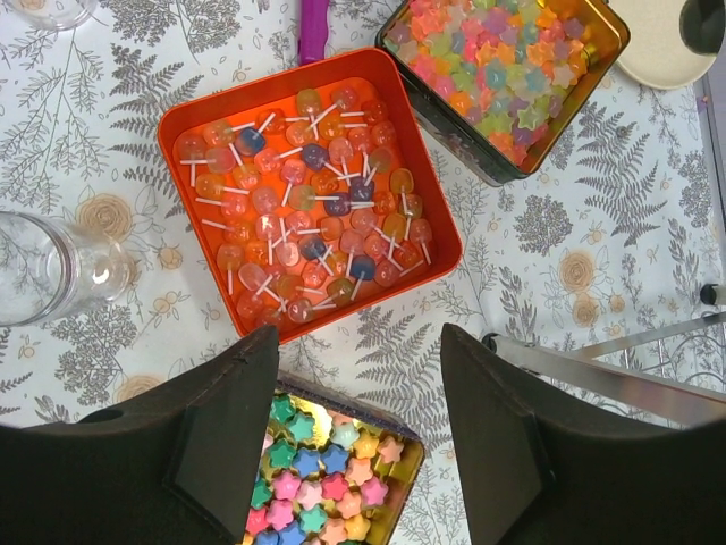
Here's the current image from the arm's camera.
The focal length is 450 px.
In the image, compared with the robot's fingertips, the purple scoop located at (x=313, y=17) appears higher.
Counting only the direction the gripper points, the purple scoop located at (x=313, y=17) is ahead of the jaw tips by 0.32 metres.
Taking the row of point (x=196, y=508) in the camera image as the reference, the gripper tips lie above it.
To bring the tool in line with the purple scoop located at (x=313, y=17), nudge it left.
